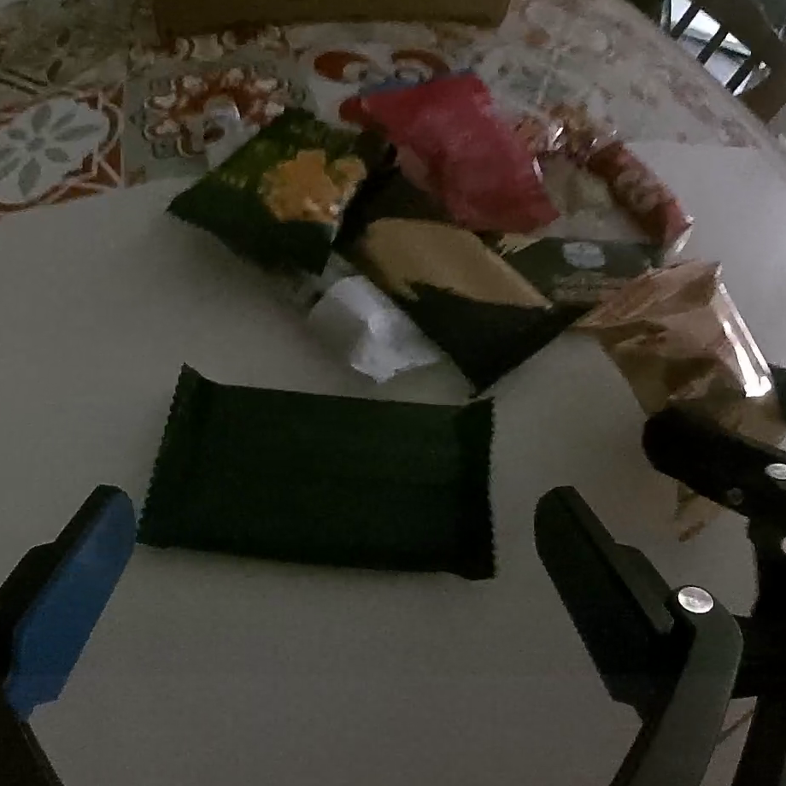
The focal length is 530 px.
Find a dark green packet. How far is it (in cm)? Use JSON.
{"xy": [257, 473], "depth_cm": 13.5}
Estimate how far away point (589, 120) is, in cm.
21.7
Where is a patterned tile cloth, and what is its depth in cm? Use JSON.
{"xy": [49, 99], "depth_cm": 22.5}
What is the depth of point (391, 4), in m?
0.271
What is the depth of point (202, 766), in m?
0.099
